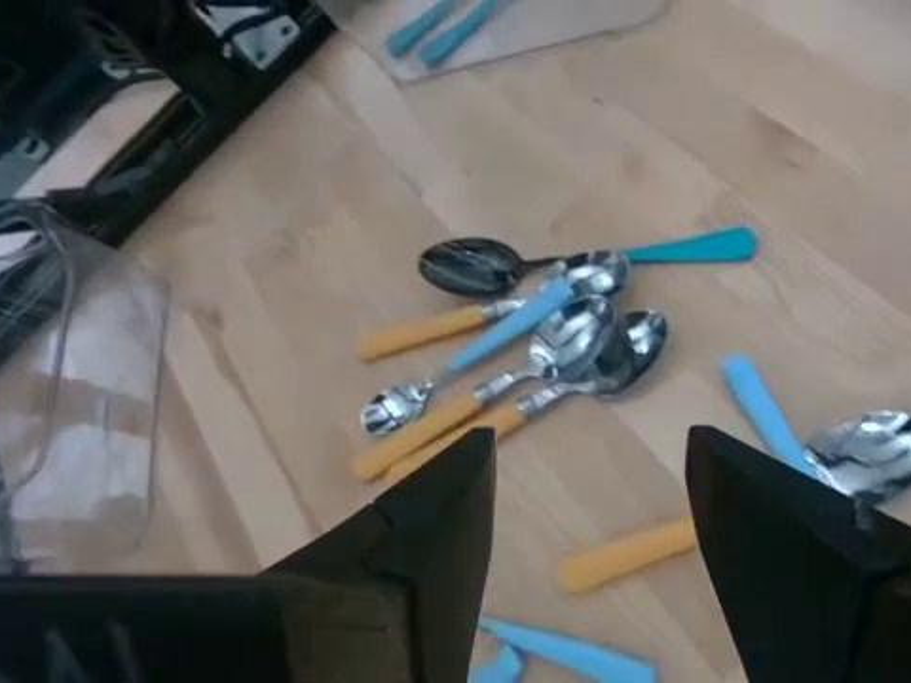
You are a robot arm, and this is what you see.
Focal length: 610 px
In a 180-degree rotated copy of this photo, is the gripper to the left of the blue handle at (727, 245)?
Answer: No
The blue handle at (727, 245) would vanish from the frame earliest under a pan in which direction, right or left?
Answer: Left
